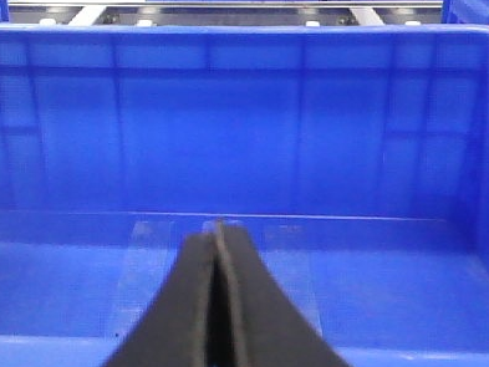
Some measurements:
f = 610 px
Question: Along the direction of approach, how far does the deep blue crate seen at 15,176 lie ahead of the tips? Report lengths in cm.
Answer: Roughly 35.1 cm ahead of the tips.

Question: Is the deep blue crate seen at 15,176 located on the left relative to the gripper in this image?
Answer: Yes.

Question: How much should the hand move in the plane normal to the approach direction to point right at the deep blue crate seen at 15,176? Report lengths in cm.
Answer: Move the gripper 15.9 cm to the left and 15.6 cm down.

